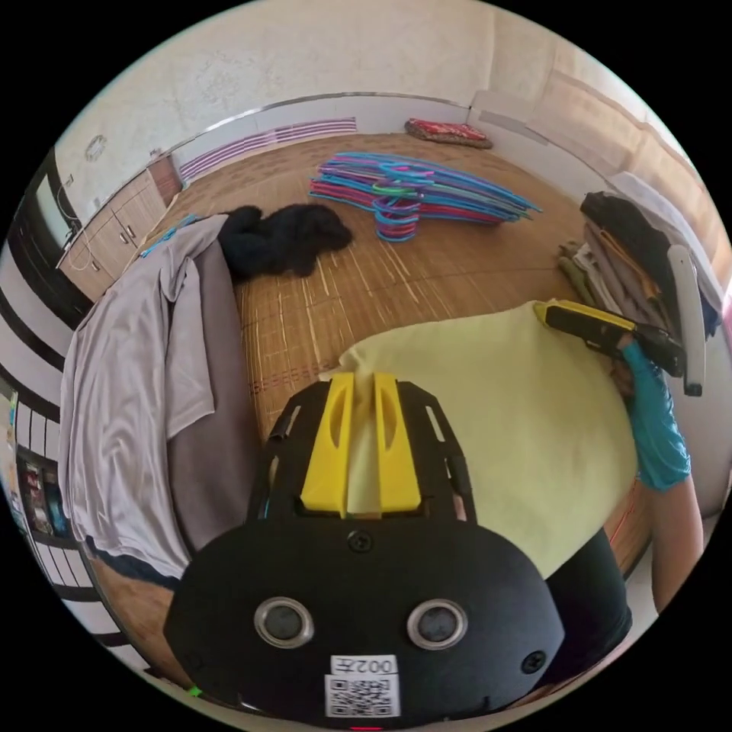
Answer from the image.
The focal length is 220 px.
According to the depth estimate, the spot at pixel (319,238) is 29.7 centimetres from the camera.
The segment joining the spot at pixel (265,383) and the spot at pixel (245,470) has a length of 10.3 centimetres.
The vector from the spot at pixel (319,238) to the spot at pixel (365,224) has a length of 13.6 centimetres.
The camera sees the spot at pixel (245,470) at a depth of 17.8 centimetres.
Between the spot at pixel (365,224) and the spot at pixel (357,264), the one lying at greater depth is the spot at pixel (365,224).
